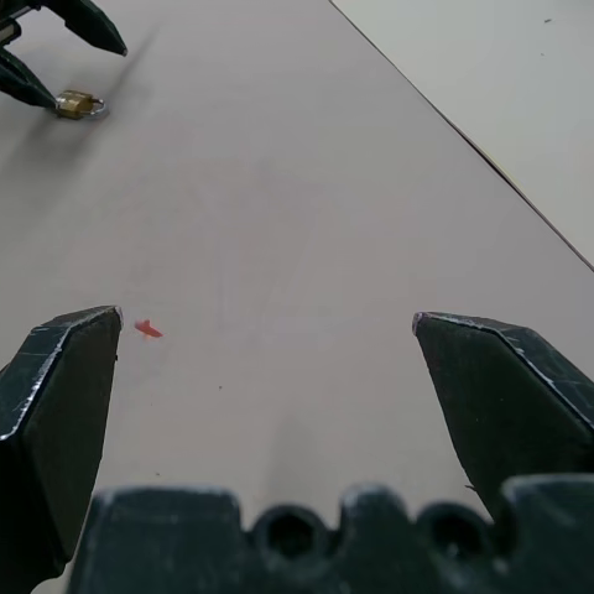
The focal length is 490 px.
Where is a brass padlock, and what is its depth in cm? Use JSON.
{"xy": [74, 104], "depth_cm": 35.2}
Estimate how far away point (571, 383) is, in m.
0.06
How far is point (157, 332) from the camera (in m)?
0.24
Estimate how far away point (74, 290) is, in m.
0.26
